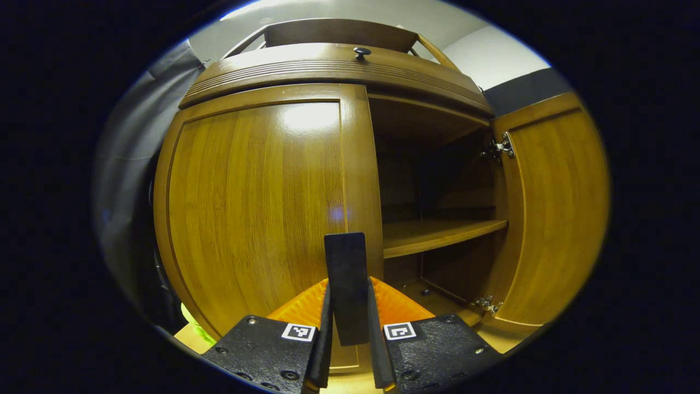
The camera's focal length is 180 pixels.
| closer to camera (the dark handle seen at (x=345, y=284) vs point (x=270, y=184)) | the dark handle seen at (x=345, y=284) |
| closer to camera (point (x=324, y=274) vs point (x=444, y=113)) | point (x=324, y=274) |
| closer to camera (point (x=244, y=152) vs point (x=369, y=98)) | point (x=244, y=152) |
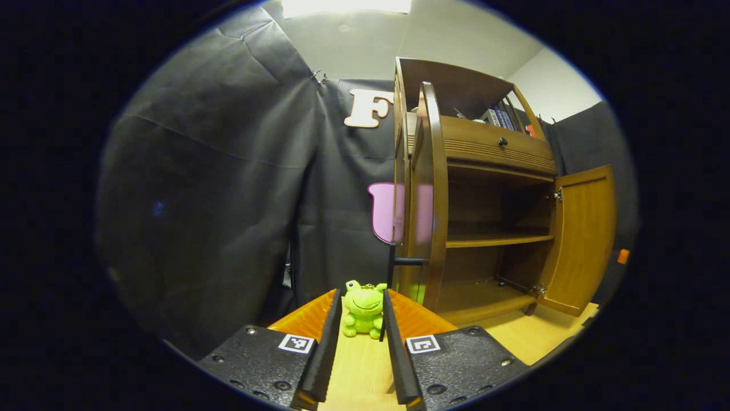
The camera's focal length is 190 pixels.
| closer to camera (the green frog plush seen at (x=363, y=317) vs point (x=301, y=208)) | the green frog plush seen at (x=363, y=317) |
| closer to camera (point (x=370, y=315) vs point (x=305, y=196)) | point (x=370, y=315) |
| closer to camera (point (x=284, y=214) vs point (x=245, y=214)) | point (x=245, y=214) |
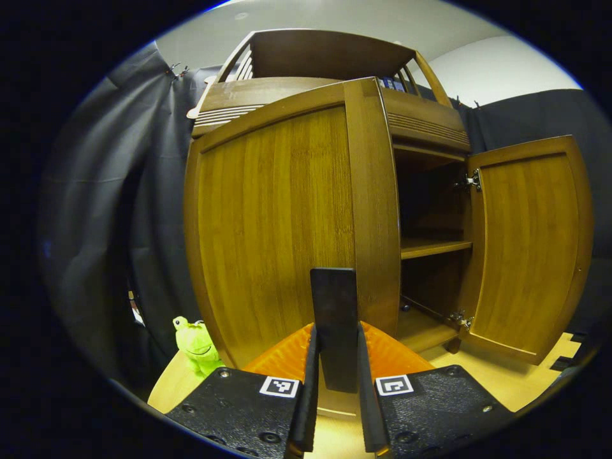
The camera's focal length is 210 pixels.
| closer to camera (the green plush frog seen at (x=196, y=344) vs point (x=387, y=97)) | point (x=387, y=97) |
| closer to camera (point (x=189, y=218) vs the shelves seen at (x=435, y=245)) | point (x=189, y=218) |
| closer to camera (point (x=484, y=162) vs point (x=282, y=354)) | point (x=282, y=354) |
